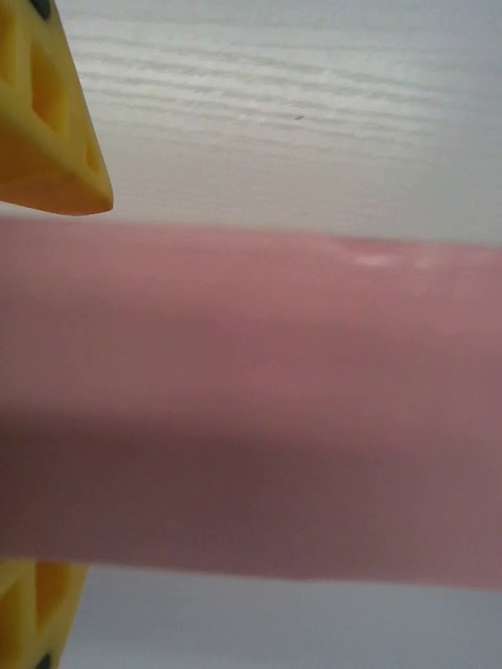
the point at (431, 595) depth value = 16 cm
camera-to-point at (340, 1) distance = 14 cm
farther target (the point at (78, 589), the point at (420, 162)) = The point at (420, 162)
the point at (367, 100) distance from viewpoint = 14 cm
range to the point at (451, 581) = 16 cm
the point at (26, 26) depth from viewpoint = 6 cm
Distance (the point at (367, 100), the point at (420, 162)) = 3 cm
